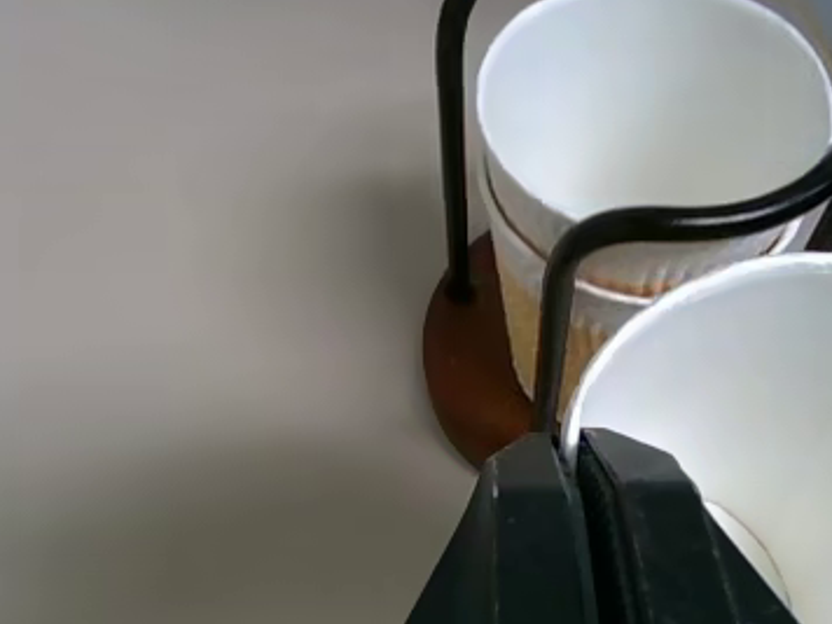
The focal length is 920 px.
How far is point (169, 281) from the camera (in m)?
0.30
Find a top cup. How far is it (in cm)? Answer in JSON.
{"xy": [632, 92], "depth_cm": 22.5}
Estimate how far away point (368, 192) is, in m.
0.32
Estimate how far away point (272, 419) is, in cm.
28.0
